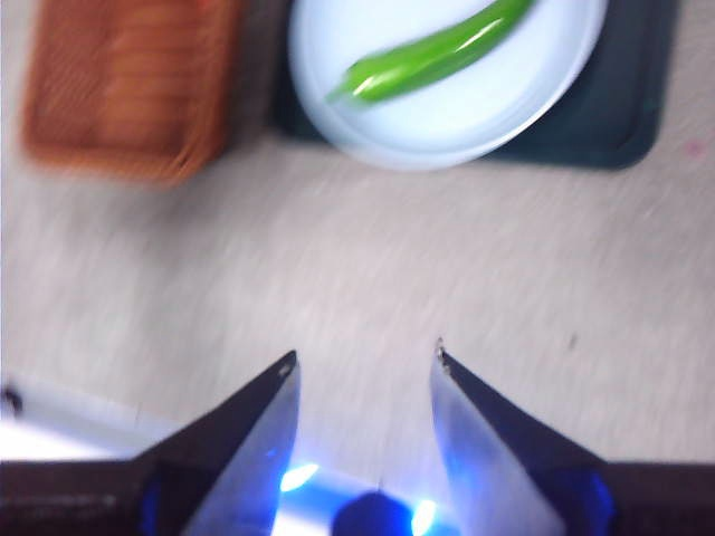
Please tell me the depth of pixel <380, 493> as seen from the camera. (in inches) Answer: 13.5 inches
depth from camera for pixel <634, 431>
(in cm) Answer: 29.3 centimetres
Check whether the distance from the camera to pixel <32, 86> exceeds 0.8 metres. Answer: no
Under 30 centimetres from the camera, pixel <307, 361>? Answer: no
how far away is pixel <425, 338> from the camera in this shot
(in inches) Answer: 13.4 inches
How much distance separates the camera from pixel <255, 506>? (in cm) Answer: 9.4 centimetres
